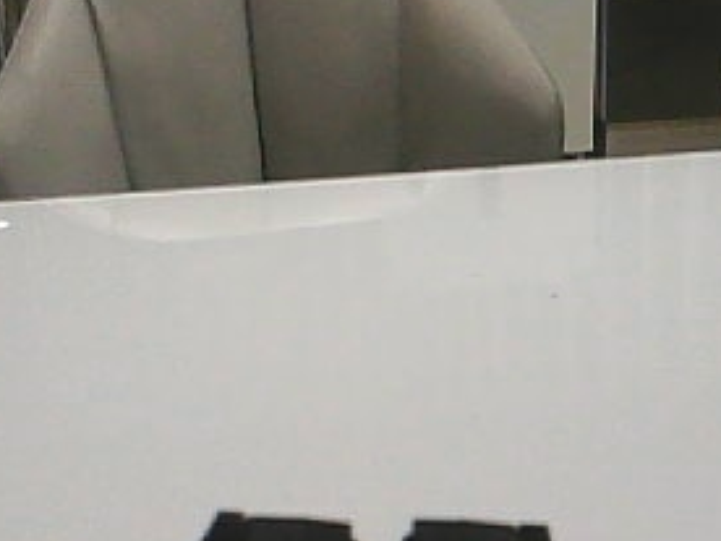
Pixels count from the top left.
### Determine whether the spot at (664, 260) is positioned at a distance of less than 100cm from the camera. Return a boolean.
True

